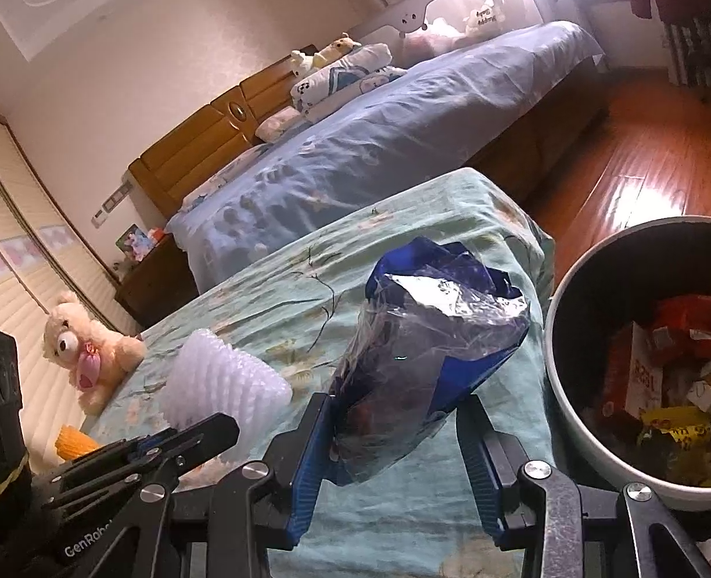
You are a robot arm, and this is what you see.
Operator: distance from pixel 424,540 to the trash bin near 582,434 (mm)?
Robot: 88 mm
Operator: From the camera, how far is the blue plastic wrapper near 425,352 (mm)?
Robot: 92 mm
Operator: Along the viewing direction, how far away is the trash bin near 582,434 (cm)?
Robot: 13.2 cm
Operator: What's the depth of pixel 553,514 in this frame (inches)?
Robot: 2.1 in
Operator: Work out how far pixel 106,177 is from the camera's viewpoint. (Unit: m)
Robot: 1.989 m
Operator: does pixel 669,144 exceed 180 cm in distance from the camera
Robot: no
